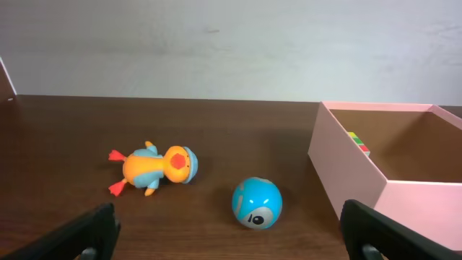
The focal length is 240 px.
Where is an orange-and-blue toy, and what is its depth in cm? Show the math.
Pixel: (146, 165)
Edge pixels: (123, 169), (197, 169)
Size in the image = 197 - 123 = 74 px
True size ≈ 10.0 cm
Distance from the camera = focal length · true size / size in the image = 240 · 10.0 / 74 = 32.4 cm
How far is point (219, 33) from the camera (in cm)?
54.2
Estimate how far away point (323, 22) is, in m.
0.531
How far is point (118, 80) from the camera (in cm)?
59.7
